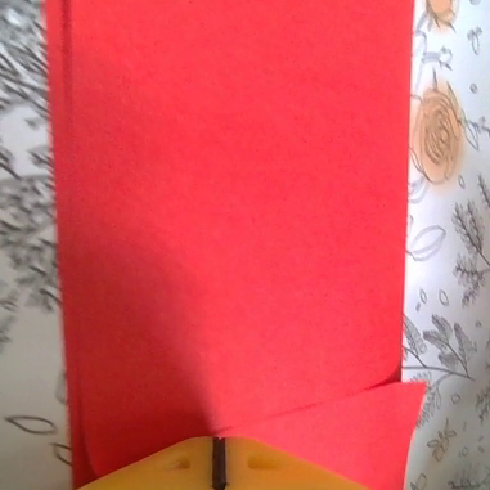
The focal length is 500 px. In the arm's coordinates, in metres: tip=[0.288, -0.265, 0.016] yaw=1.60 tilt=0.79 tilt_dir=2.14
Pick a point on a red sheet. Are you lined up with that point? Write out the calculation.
Red sheet: pixel (232, 103)
Spot straight below the gripper: (208, 455)
Offset right in the picture ≈ 0.005 m
Offset up in the picture ≈ 0.067 m
Picture right, in the arm's axes = (cos(yaw), sin(yaw)) = (cos(1.60), sin(1.60)) = (-0.029, 1.000)
Picture up, in the arm's axes = (-sin(yaw), cos(yaw)) = (-1.000, -0.029)
Move = offset right * picture right + offset up * picture up = 0.005 * (-0.029, 1.000) + 0.067 * (-1.000, -0.029) = (-0.067, 0.003) m
New position = tip + move = (0.288, -0.265) + (-0.067, 0.003) = (0.221, -0.262) m
Distance to move = sqrt((-0.067)^2 + 0.003^2) = 0.067 m
Lined up (within 0.02 m)? 0.067 >= 0.02, so no
